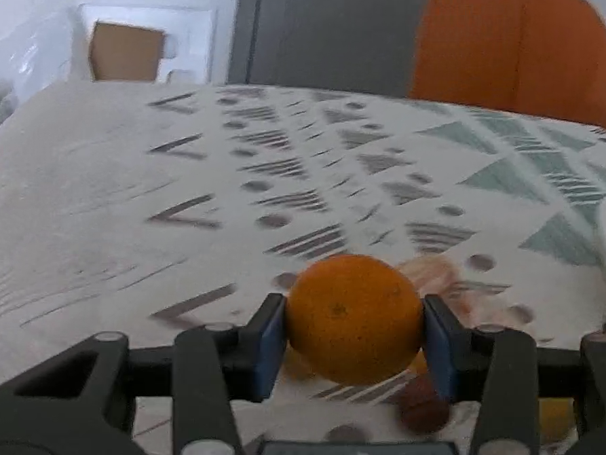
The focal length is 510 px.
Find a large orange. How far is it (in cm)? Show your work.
Pixel: (352, 310)
Opposite edges: (354, 255), (354, 384)
Apparent size = 384 - 255 = 129 px
Real size ≈ 3.7 cm
Depth = focal length × real size / apparent size = 510 × 3.7 / 129 = 14.6 cm
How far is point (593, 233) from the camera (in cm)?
37.4
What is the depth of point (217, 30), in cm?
156.6
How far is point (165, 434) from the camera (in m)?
0.169
